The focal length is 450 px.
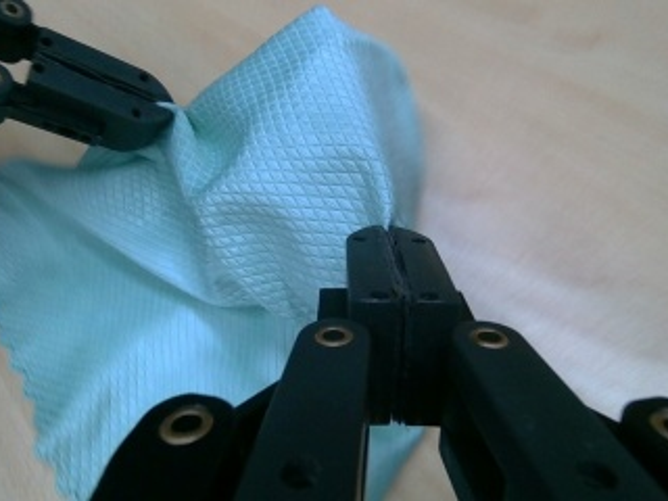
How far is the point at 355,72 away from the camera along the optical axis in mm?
114

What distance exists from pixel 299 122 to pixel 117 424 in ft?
0.385

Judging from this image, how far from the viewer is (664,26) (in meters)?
0.199

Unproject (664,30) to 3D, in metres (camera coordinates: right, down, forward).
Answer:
(0.148, -0.099, 0.197)

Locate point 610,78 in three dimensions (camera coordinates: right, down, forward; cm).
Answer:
(11.9, -7.4, 18.9)

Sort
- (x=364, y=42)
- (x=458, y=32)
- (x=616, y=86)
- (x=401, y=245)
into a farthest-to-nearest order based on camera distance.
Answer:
(x=458, y=32) → (x=616, y=86) → (x=364, y=42) → (x=401, y=245)

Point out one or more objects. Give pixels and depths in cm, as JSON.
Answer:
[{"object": "cloth", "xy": [261, 209], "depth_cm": 11.5}]

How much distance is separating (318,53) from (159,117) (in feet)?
0.212

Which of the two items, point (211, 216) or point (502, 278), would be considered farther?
point (502, 278)

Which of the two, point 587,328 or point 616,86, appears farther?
point 616,86

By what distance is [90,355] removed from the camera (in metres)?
0.165

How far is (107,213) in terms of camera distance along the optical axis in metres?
0.179

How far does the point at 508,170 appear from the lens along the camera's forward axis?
17.6 cm

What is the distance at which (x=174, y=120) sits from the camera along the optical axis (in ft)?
0.501

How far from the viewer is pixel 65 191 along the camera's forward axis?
7.65 inches

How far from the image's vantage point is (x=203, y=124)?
146mm

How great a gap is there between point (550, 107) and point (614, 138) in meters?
0.028
